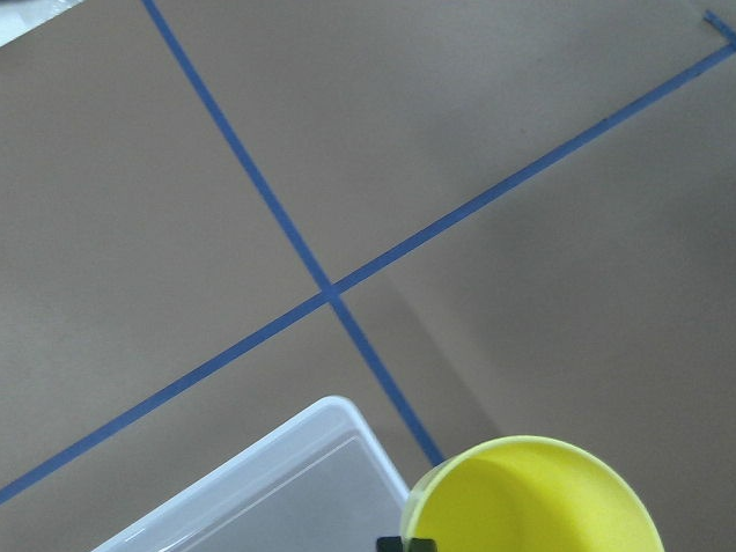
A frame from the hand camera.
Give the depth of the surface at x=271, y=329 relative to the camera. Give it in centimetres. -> 41.1 cm.
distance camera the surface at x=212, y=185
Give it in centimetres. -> 45.5 cm.
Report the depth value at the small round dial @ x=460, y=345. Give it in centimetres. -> Small round dial not visible.
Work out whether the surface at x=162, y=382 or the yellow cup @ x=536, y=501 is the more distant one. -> The surface at x=162, y=382.
